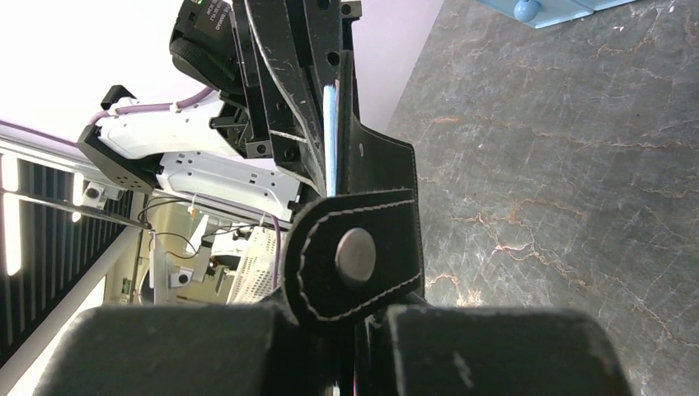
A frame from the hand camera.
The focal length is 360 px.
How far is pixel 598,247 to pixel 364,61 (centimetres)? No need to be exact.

roughly 63 cm

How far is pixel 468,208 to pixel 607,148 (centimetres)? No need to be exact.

roughly 15 cm

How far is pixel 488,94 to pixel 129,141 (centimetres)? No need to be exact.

roughly 42 cm

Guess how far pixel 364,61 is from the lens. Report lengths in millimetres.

roughly 748 mm

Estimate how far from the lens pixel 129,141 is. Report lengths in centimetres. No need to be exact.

roughly 42 cm

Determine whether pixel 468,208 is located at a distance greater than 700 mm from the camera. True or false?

false

